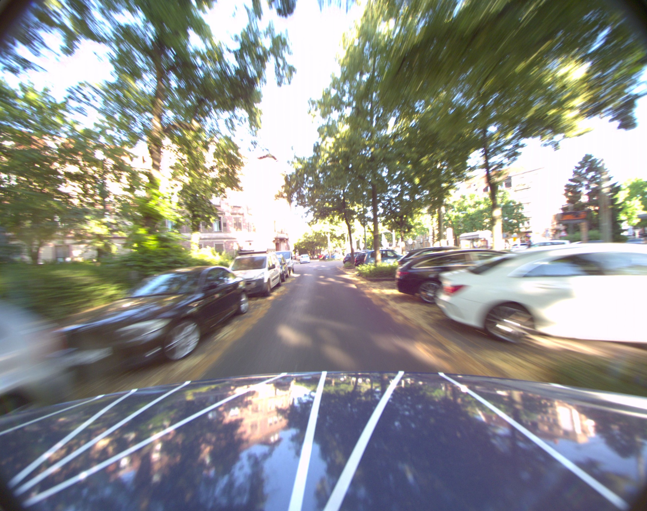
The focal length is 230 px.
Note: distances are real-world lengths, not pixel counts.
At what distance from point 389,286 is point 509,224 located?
2209 inches

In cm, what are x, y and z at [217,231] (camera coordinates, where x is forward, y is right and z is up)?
(3332, -1577, 383)

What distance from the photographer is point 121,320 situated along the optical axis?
3.35 metres

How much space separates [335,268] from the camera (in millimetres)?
21962

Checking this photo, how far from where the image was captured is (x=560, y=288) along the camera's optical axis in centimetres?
314

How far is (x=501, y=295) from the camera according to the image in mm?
3403

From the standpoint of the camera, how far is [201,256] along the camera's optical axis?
12227mm

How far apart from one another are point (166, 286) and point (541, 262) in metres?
6.46

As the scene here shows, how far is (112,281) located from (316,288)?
7238 millimetres

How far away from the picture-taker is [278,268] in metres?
11.5

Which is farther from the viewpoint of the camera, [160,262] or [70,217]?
[70,217]

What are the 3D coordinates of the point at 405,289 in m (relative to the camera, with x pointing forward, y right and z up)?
(6.57, 2.34, -0.92)

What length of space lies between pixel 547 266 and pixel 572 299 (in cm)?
51

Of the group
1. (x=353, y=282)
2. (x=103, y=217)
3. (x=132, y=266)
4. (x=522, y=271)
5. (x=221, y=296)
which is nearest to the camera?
(x=522, y=271)

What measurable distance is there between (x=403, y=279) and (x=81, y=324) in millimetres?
6727

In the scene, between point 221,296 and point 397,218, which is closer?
point 221,296

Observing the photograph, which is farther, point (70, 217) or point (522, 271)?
point (70, 217)

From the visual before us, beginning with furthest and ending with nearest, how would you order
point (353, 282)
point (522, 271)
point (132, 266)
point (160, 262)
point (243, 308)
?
point (353, 282) > point (160, 262) > point (132, 266) > point (243, 308) > point (522, 271)

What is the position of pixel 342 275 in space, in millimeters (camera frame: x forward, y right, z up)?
(15409, 1217, -1212)

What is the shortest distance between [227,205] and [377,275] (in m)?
29.6

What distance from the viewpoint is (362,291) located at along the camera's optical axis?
361 inches

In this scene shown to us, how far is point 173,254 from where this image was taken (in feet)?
31.2

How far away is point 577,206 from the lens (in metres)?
33.8
